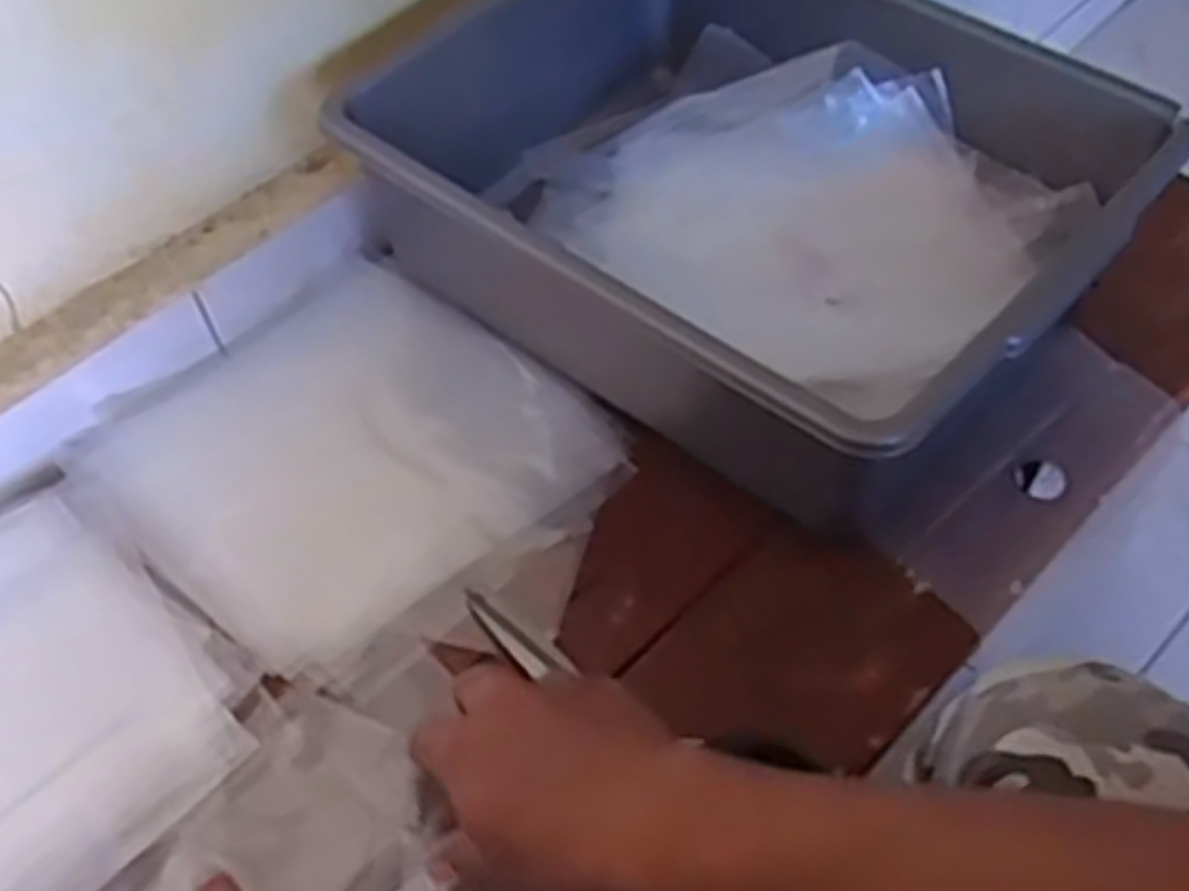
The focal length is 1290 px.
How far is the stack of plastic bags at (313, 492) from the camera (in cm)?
72.2
